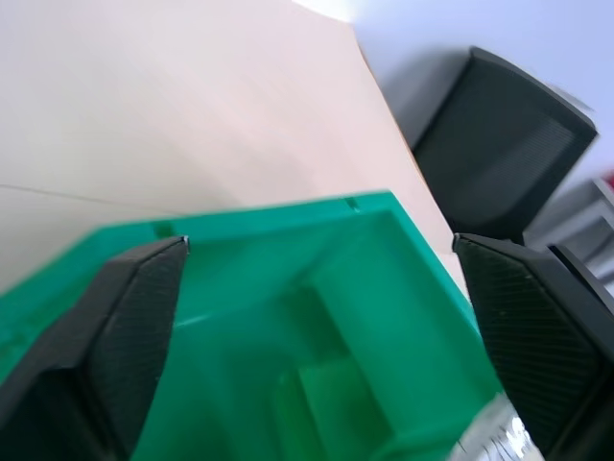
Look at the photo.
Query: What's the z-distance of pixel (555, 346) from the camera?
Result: ~6.3 cm
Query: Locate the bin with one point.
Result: (240, 226)
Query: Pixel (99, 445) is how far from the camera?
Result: ~6.2 cm
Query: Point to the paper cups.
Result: The camera can't see the paper cups from here.
